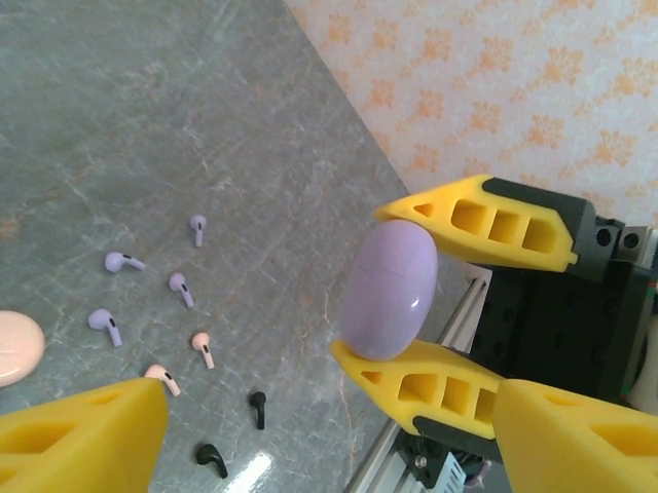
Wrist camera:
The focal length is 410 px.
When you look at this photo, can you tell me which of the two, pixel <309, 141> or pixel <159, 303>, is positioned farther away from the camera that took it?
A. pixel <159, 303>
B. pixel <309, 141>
B
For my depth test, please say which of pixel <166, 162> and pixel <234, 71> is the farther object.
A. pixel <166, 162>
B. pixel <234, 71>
B
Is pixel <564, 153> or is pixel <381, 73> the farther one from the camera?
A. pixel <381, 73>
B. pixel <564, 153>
A
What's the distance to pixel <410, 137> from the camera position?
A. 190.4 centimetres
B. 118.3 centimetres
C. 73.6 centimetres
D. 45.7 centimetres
C
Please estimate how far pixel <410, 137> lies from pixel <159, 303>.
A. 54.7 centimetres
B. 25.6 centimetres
A
